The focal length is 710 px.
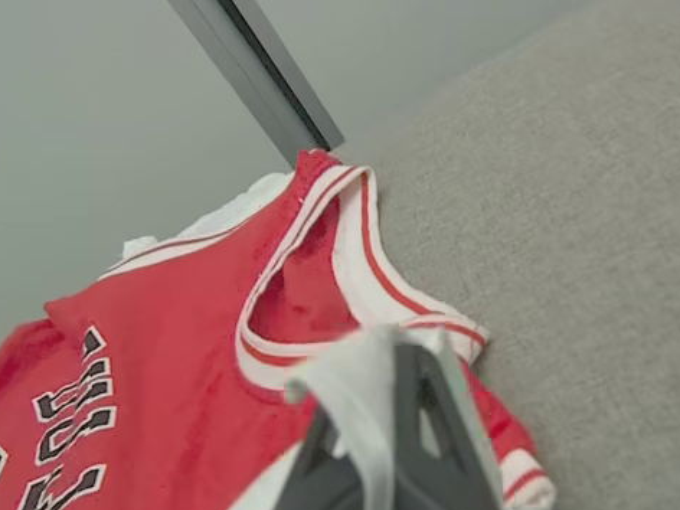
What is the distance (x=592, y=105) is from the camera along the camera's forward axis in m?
0.29

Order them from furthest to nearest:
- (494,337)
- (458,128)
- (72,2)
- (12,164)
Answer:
(12,164), (72,2), (458,128), (494,337)

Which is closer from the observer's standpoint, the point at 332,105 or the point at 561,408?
the point at 561,408

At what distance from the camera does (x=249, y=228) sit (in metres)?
0.37

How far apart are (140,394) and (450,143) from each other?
17.7 centimetres

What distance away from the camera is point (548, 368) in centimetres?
19.0

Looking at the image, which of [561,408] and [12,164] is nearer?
[561,408]

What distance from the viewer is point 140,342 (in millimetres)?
320

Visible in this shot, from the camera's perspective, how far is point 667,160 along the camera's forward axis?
23.1cm

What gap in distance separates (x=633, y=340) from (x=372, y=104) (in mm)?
574

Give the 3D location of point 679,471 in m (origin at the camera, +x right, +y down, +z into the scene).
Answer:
(0.075, 0.048, 0.149)

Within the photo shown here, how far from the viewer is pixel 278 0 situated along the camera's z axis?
26.75 inches

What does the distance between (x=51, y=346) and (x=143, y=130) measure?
386mm

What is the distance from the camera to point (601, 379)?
0.582 feet

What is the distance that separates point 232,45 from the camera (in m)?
0.70

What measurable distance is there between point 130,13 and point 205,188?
17.7 cm

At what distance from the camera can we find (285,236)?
1.063 feet

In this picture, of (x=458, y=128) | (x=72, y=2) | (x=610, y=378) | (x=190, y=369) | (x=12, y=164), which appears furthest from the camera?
(x=12, y=164)

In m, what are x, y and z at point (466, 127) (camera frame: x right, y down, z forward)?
(0.059, -0.060, 0.339)

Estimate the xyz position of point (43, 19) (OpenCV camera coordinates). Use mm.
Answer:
(-268, -212, 685)

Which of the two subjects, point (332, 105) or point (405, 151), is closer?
point (405, 151)

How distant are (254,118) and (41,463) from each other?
1.593 ft
